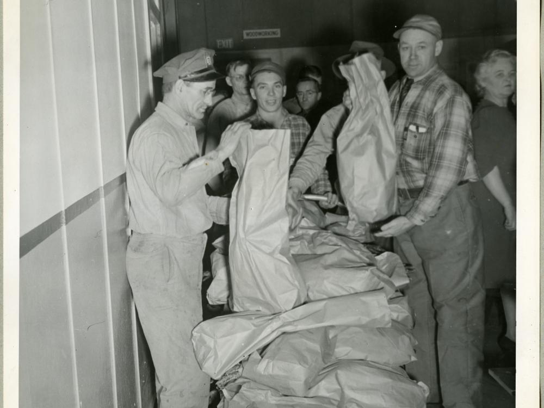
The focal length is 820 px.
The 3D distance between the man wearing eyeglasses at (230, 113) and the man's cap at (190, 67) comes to 1.30 m.
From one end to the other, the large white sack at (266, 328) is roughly 0.73 m.
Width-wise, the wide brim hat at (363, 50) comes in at 0.27 m.
